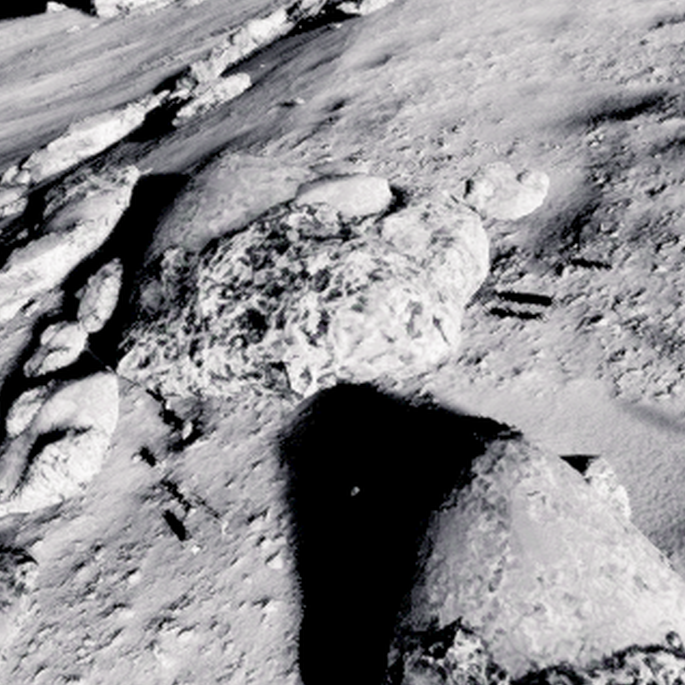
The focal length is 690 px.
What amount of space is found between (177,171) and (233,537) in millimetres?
4843

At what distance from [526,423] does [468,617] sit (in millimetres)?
1380

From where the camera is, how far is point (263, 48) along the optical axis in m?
12.2

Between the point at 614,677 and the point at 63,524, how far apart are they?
9.70ft

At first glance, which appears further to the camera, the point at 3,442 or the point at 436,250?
the point at 3,442

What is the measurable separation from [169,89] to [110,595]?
33.4ft

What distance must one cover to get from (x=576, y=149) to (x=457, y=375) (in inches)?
109

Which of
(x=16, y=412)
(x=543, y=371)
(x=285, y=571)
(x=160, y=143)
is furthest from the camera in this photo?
(x=160, y=143)

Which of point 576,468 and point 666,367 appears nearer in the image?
point 576,468

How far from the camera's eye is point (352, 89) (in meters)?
7.51

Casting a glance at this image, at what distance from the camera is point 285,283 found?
3859 mm

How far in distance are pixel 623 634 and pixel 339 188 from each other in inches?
115

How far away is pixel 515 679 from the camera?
2504mm

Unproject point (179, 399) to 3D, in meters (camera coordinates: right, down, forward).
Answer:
(-1.07, 0.35, 4.53)

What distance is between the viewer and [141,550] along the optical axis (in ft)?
12.3

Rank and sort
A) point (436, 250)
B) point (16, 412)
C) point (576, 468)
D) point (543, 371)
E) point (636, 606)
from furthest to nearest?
point (16, 412)
point (543, 371)
point (436, 250)
point (576, 468)
point (636, 606)

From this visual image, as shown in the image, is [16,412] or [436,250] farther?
[16,412]

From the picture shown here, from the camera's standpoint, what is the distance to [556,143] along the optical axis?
592 centimetres

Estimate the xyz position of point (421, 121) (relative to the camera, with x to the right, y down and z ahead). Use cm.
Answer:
(76, -218, 658)

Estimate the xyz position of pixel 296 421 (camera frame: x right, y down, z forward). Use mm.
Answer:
(-288, 451, 4234)

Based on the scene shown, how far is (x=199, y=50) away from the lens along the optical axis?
57.0 ft

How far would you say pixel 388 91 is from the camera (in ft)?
23.8

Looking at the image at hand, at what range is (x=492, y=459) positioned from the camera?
309 cm
